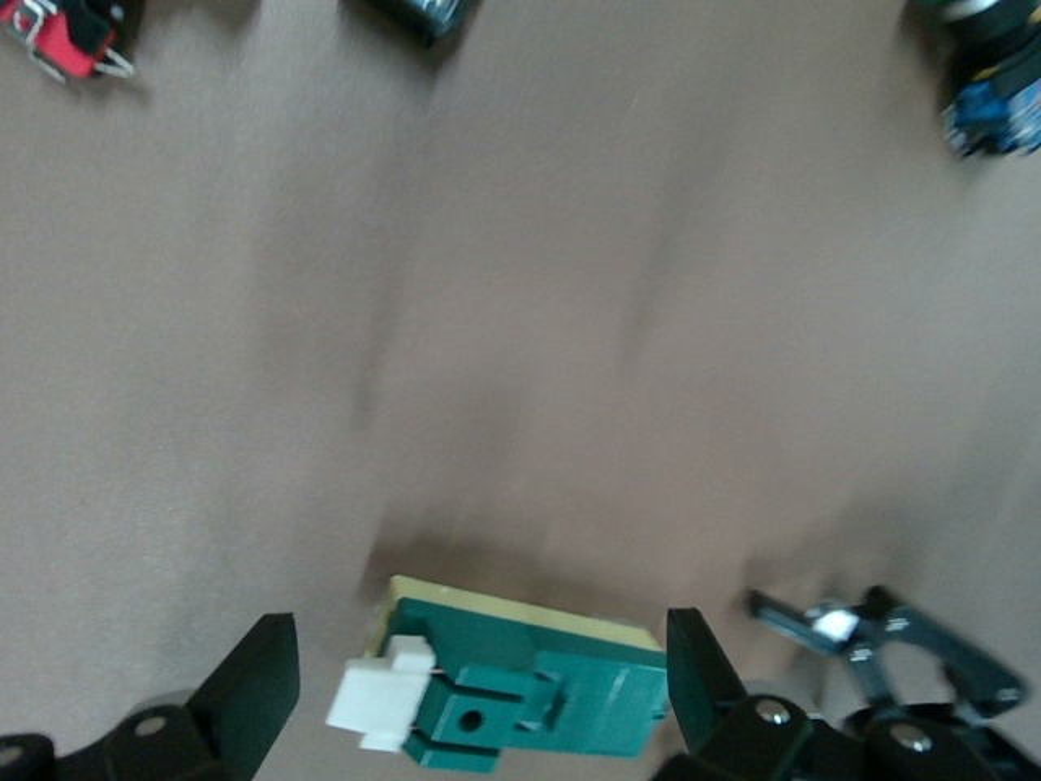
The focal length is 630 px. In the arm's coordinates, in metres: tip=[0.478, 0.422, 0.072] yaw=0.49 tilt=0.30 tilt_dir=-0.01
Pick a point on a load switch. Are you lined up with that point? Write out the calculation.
Load switch: pixel (529, 695)
Going straight down, the gripper lands at: (437, 501)
Gap right in the image: about 0.023 m
Gap up in the image: about -0.059 m
Image right, in the arm's axes = (cos(yaw), sin(yaw)) = (cos(0.49), sin(0.49)) = (0.882, 0.471)
Image up, in the arm's axes = (-sin(yaw), cos(yaw)) = (-0.471, 0.882)
Move = gap right * image right + gap up * image up = 0.023 * (0.882, 0.471) + (-0.059) * (-0.471, 0.882) = (0.048, -0.041) m
Target = tip + move = (0.478, 0.422) + (0.048, -0.041) = (0.526, 0.381) m
Length of the move = sqrt(0.048^2 + (-0.041)^2) = 0.063 m
Lined up (within 0.02 m)? 0.063 >= 0.02, so no
